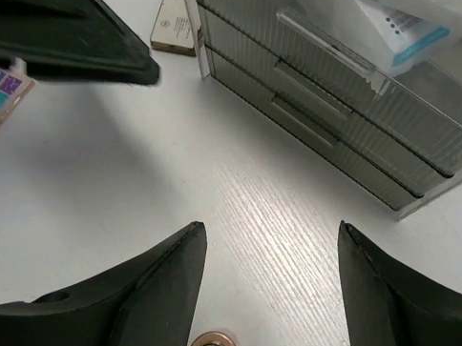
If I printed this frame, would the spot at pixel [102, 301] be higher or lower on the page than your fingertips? lower
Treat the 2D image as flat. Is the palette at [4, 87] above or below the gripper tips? above
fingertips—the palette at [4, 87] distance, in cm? approximately 37.2 cm
